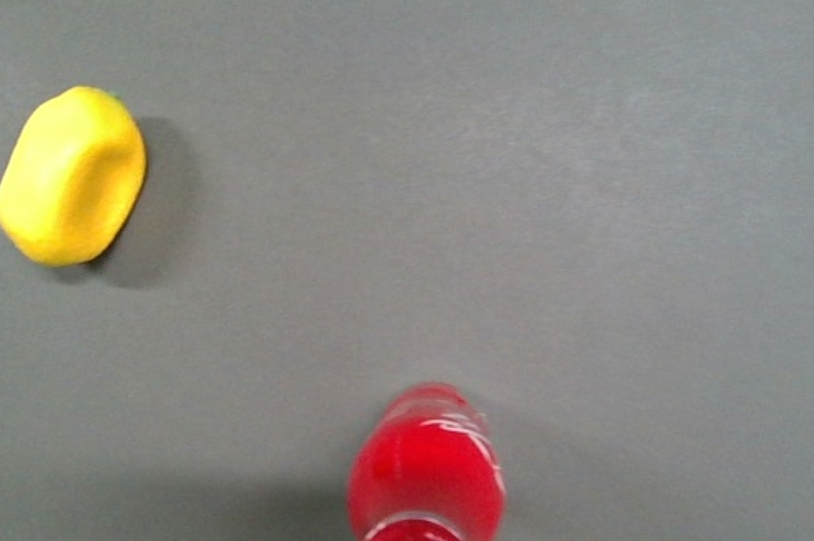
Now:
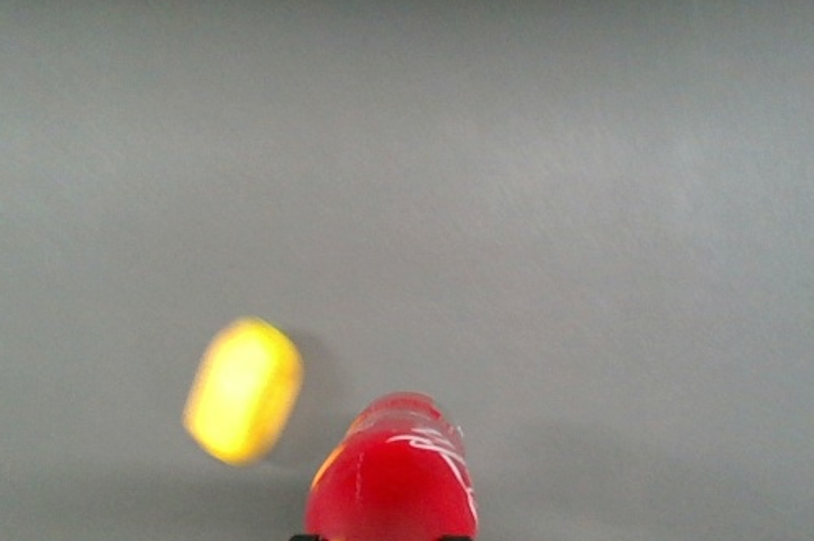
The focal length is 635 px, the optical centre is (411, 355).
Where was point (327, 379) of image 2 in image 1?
[183, 166]
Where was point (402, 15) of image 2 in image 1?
out of view
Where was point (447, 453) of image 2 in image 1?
moved
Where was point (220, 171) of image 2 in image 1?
out of view
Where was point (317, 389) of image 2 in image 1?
[170, 178]
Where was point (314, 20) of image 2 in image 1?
out of view
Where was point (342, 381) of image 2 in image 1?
[202, 169]
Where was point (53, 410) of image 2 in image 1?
out of view
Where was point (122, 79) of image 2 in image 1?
out of view
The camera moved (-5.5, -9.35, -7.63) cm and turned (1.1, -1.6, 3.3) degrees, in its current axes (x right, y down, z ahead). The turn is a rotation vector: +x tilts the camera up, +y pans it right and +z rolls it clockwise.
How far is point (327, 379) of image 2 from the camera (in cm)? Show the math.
Same point in image 1: (183, 166)
Lens distortion: small
Corrected for the turn = (183, 166) rotated by (-1.1, 1.6, -3.3) degrees = (194, 194)
Shift in y = 194 - 379 = -185 px
Pixels from centre = 194 - 355 = -161 px
Depth = (focal length × move down - pixels from centre × move ahead) / shift = (635 × (-9.35) - (-161) × (-7.63)) / (-185) = (-5937.25 - 1228.43) / (-185) = -7165.68 / (-185) = 38.7 cm
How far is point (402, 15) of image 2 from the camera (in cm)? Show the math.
Same point in image 1: out of view, so can't triangulate
Depth ≈ 37.1 cm
